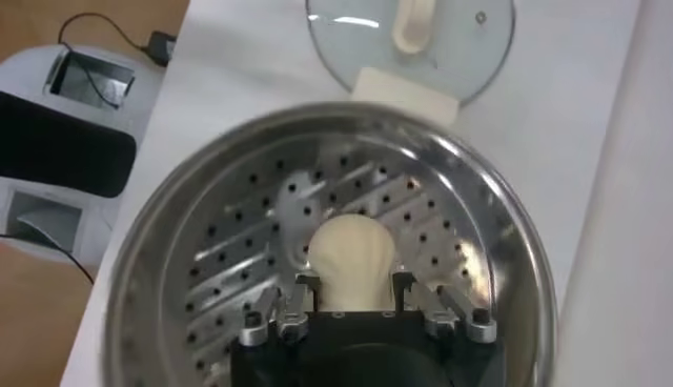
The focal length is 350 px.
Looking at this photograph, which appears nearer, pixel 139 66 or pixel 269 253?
pixel 269 253

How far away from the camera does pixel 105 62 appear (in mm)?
900

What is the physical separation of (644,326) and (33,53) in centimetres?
138.6

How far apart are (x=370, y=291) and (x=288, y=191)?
119 mm

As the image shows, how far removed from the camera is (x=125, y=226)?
0.42 metres

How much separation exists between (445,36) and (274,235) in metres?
0.35

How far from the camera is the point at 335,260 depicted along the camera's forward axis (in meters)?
0.23

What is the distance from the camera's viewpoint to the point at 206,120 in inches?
17.14

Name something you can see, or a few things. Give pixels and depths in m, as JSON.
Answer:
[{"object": "tray", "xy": [242, 263], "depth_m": 0.292}]

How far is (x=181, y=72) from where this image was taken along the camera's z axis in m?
0.44

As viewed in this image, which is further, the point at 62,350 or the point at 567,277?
the point at 62,350

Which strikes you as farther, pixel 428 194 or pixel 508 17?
pixel 508 17

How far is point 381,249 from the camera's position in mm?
231

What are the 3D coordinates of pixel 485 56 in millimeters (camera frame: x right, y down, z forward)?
(195, -192, 460)

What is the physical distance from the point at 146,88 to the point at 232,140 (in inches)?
34.38

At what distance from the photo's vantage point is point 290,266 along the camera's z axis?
0.29 metres

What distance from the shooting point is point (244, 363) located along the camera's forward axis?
0.14m

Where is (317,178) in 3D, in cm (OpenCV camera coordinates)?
(-1.9, -1.9, 29.8)
